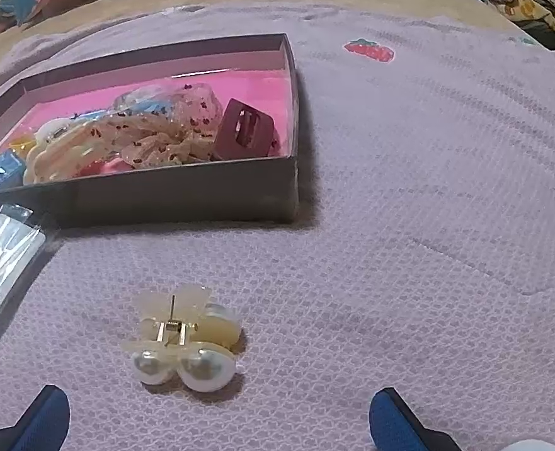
Q1. Camera distance of point x=475, y=168?
A1. 9.2 in

Q2. distance camera point x=26, y=120
A2. 13.6 in

Q3. What distance is the bed at x=475, y=175 from the camera at?
A3. 9.0 in

Q4. What is the depth value of point x=151, y=25?
A4. 20.5 in

